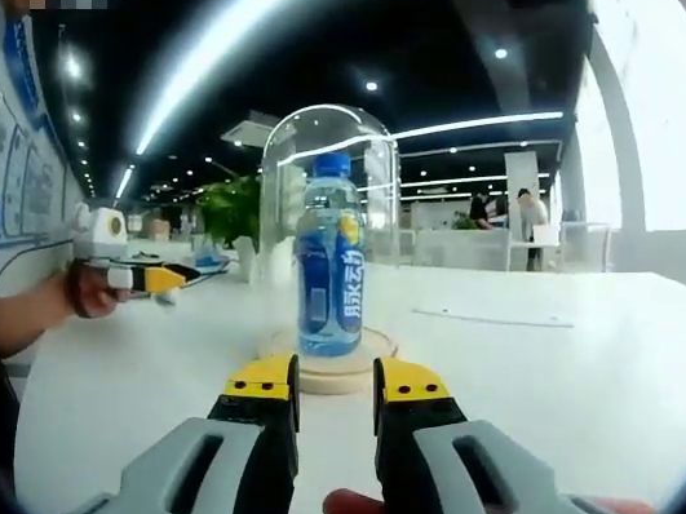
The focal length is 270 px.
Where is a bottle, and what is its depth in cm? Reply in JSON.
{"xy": [331, 230], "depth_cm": 26.0}
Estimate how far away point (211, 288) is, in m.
0.610
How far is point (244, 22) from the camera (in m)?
1.834
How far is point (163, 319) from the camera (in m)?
0.353
